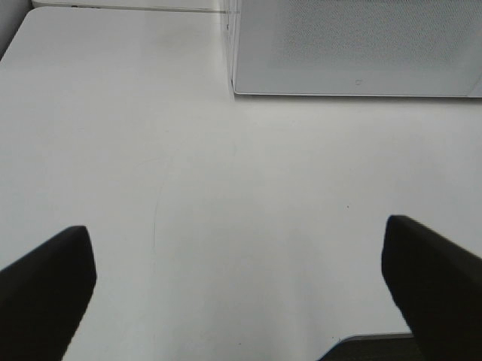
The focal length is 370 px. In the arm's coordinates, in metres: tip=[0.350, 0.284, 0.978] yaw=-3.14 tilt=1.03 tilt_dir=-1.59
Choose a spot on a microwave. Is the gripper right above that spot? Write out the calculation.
Microwave: at (354, 45)
Going straight down, the gripper lands: below the image
Offset right in the image ≈ 0.159 m
Offset up in the image ≈ 0.372 m
Image right, in the arm's axes = (cos(yaw), sin(yaw)) = (cos(-3.14), sin(-3.14)) = (-1.000, -0.002)
Image up, in the arm's axes = (-sin(yaw), cos(yaw)) = (0.002, -1.000)
Move = offset right × image right + offset up × image up = 0.159 × (-1.000, -0.002) + 0.372 × (0.002, -1.000) = (-0.158, -0.372) m
Goal = tip + move = (0.350, 0.284) + (-0.158, -0.372) = (0.192, -0.088) m
Distance to move = √((-0.158)² + (-0.372)²) = 0.404 m
Lined up (within 0.02 m)? 0.404 ≥ 0.02, so no
